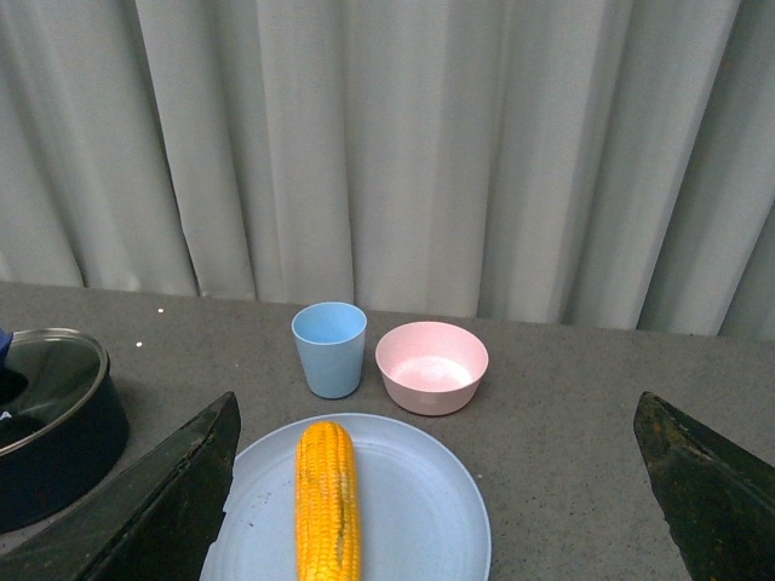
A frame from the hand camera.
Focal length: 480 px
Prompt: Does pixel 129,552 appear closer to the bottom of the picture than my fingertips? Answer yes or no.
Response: yes

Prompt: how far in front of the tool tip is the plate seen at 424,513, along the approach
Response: 174 mm

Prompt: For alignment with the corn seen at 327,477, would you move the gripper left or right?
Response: left

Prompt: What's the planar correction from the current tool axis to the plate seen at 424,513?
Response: right: 21 mm, then down: 280 mm

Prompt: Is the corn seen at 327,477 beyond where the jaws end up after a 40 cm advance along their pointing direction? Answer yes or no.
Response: no

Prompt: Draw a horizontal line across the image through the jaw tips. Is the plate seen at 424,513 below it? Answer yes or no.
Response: yes

